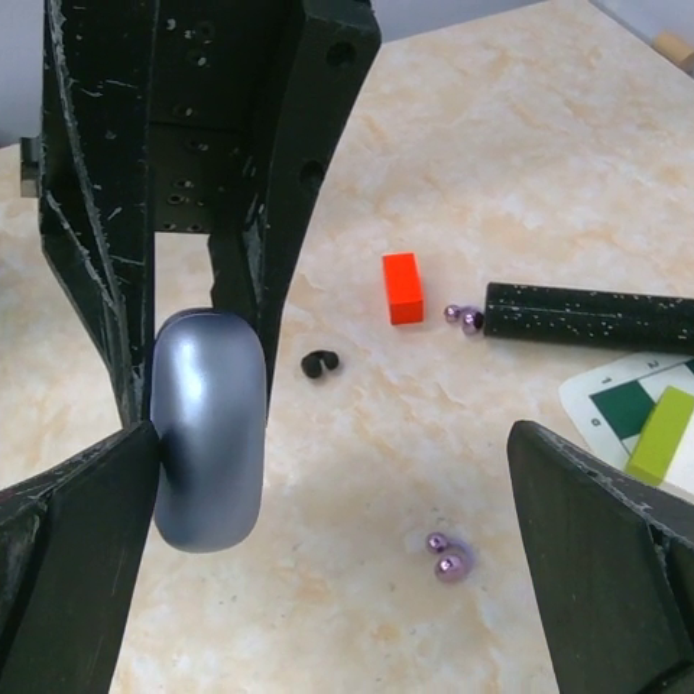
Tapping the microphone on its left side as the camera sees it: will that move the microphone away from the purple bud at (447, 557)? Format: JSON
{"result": "yes"}
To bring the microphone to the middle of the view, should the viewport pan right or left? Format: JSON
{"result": "right"}
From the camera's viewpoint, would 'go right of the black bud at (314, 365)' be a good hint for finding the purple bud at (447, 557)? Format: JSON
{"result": "yes"}
